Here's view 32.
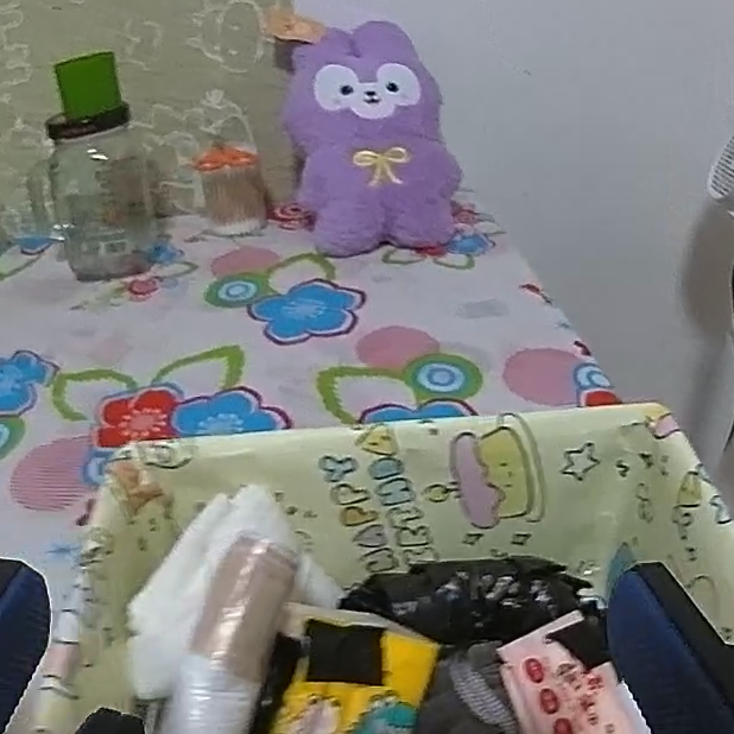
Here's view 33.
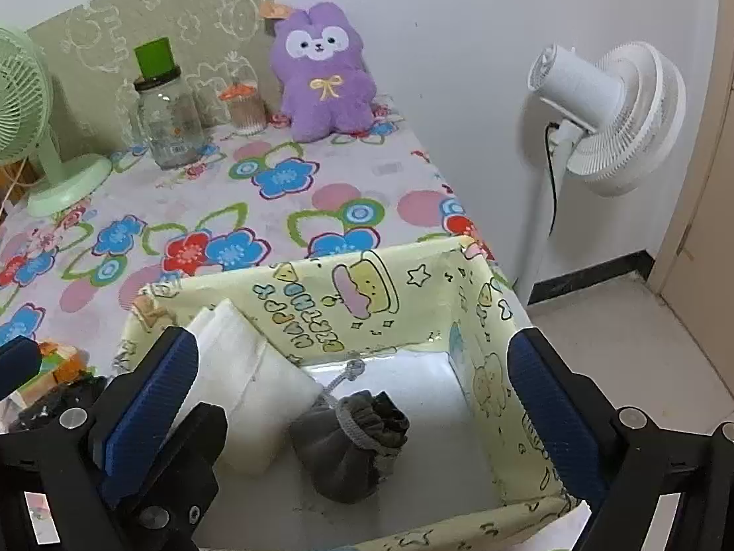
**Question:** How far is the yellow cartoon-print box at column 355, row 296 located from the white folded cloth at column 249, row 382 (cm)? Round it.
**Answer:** 7 centimetres

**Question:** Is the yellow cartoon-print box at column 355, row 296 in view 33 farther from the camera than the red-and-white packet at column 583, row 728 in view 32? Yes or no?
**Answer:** yes

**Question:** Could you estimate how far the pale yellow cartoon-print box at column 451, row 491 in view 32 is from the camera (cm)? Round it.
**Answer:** 25 centimetres

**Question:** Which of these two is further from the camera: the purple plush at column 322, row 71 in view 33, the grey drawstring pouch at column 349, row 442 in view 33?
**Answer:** the purple plush

